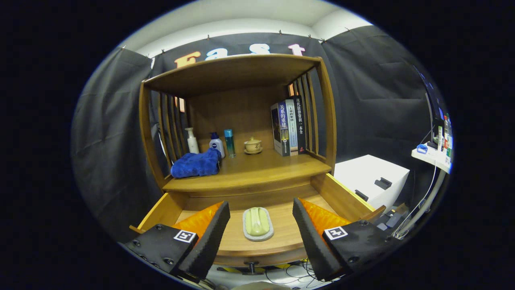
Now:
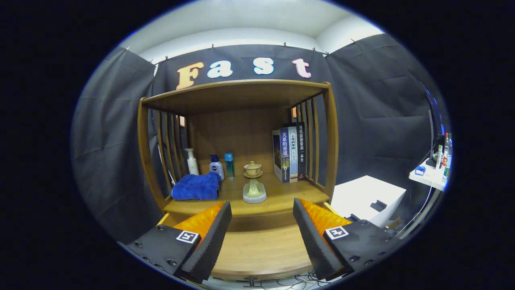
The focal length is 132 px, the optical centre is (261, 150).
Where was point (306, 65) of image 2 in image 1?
[302, 50]
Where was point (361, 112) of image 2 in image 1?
[360, 94]
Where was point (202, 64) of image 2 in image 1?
[198, 53]
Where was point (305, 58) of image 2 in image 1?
[301, 44]
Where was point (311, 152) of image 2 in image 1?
[310, 124]
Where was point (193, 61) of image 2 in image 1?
[190, 51]
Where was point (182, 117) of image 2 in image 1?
[181, 99]
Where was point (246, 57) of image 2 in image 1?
[242, 44]
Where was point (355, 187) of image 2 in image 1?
[358, 165]
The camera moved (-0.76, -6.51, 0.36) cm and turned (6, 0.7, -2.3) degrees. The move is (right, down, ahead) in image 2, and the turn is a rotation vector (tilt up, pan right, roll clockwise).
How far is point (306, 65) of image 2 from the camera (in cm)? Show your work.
In image 1: (302, 50)
Lens distortion: too large to triangulate
Depth: about 106.3 cm
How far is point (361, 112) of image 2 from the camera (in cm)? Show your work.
In image 1: (360, 94)
Lens distortion: too large to triangulate
Depth: about 90.8 cm
